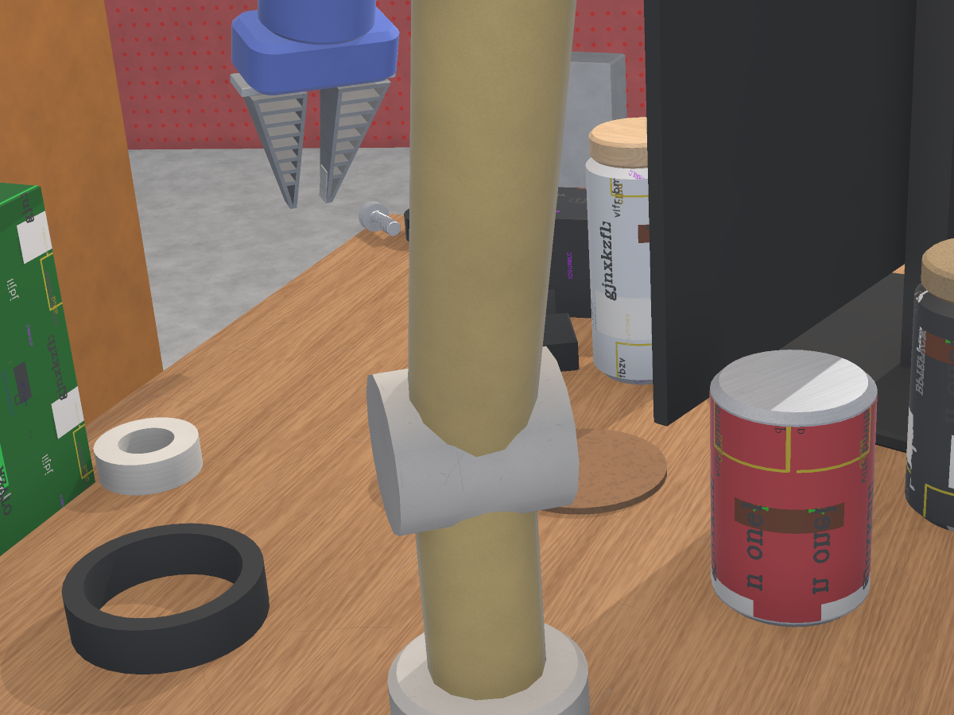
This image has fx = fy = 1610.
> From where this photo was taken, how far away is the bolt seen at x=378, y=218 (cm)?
125.5 cm
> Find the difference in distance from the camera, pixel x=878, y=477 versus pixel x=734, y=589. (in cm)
11.8 cm
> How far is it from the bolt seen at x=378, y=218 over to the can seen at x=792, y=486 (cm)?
61.2 cm
